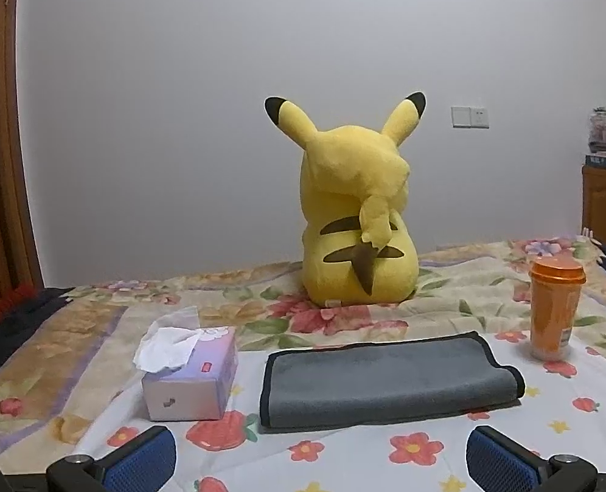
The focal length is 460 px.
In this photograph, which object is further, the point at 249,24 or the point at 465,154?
the point at 465,154

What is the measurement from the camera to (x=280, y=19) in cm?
171.1

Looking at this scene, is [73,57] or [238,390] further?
[73,57]

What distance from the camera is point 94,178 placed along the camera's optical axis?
180.8 cm

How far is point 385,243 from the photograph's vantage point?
83.5 cm

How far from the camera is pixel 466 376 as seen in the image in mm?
497

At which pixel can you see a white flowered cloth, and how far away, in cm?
[594, 434], 37.1 cm

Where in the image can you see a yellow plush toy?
(357, 215)

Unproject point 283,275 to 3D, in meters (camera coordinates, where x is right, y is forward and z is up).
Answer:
(-0.047, 1.074, -0.070)

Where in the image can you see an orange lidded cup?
(555, 309)

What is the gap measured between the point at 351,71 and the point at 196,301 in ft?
4.05

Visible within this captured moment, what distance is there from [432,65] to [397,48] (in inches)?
6.43

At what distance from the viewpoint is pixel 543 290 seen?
0.54 m

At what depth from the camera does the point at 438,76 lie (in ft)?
5.83

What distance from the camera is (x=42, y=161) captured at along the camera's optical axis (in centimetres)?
177.7

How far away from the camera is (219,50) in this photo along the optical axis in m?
1.73

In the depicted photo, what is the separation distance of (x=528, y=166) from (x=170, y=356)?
73.11 inches

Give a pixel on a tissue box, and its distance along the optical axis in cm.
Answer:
(191, 376), 47.3 cm

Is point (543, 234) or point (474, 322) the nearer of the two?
point (474, 322)

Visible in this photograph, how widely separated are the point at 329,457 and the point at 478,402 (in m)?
0.18

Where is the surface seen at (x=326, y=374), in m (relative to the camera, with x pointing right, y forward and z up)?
(0.029, 0.546, -0.159)
